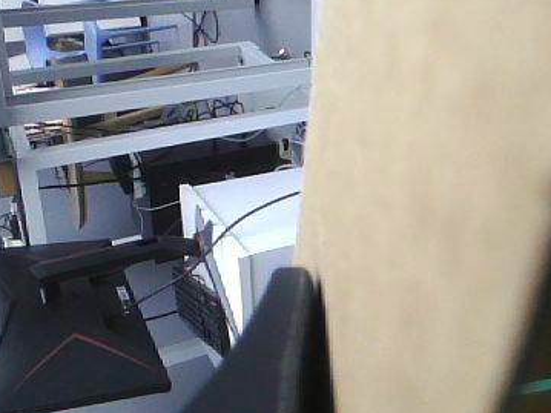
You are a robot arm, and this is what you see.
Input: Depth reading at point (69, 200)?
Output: About 2.27 m from the camera.
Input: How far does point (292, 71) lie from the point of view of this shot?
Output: It's roughly 1.96 m from the lens.
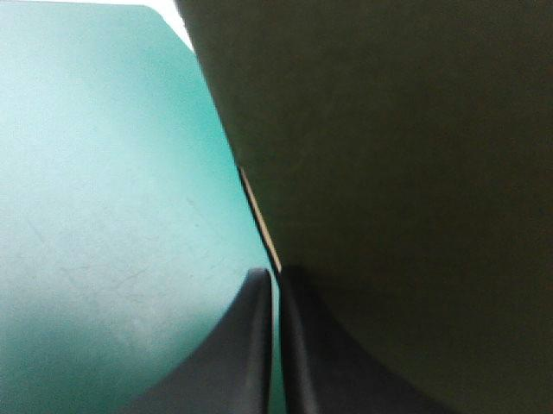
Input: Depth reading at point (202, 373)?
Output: About 0.07 m from the camera.
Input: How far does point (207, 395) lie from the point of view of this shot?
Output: It's roughly 0.06 m from the lens.
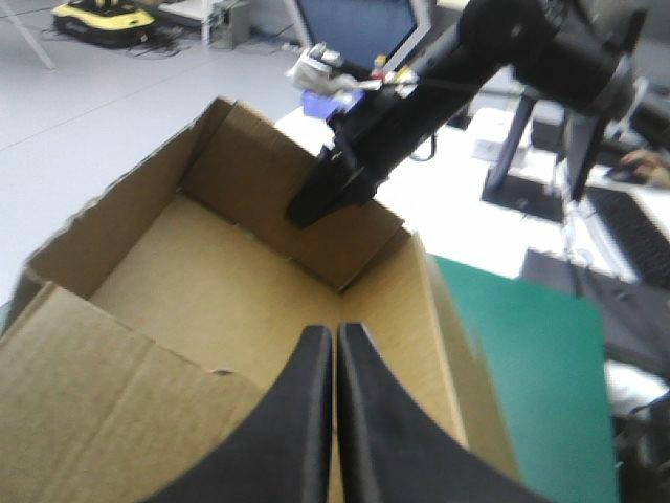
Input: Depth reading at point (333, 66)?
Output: About 0.39 m from the camera.
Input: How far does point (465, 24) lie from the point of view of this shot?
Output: It's roughly 0.38 m from the lens.
